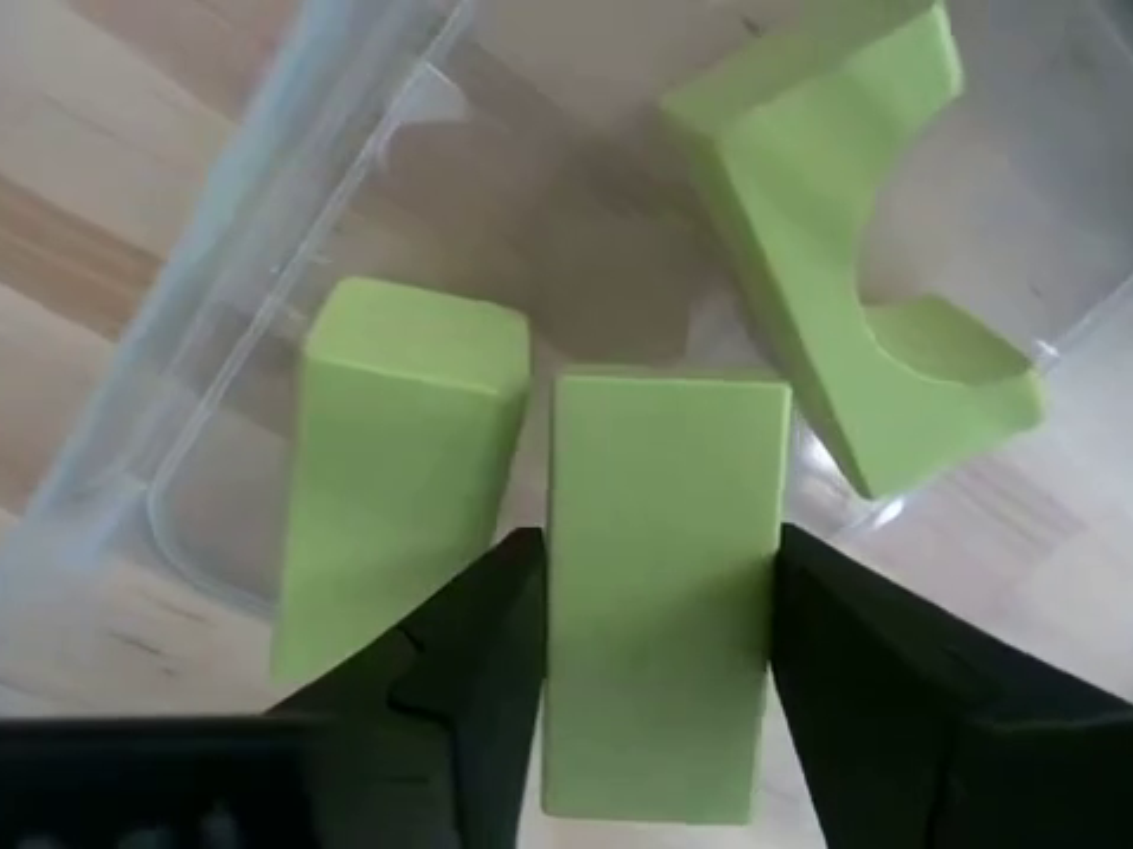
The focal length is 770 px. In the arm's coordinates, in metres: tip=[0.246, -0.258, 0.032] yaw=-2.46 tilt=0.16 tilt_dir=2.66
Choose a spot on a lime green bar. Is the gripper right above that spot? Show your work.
Lime green bar: pixel (661, 587)
Spot straight below the gripper: (662, 555)
Offset right in the image ≈ -0.002 m
Offset up in the image ≈ 0.003 m
Image right, in the arm's axes = (cos(yaw), sin(yaw)) = (cos(-2.46), sin(-2.46)) = (-0.777, -0.630)
Image up, in the arm's axes = (-sin(yaw), cos(yaw)) = (0.630, -0.777)
Move = offset right · image right + offset up · image up = -0.002 · (-0.777, -0.630) + 0.003 · (0.630, -0.777) = (0.003, -0.001) m
Goal = tip + move = (0.246, -0.258) + (0.003, -0.001) = (0.249, -0.259) m
Distance to move = √(0.003² + (-0.001)²) = 0.003 m
Lined up (within 0.02 m)? 0.003 < 0.02, so yes
